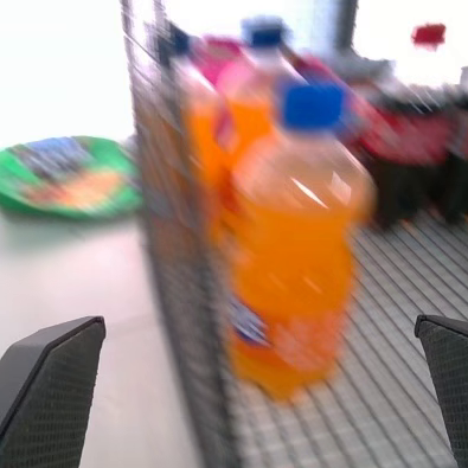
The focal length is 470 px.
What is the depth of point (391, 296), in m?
0.323
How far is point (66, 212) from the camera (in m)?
0.410
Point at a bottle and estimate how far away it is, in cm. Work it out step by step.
Pixel: (303, 190)
Endpoints: (236, 234), (349, 246)
Apparent size = √((349 - 236)² + (246 - 234)²) = 114 px
True size ≈ 5.1 cm
Depth = focal length · true size / apparent size = 470 · 5.1 / 114 = 21.0 cm
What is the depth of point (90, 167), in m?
0.466
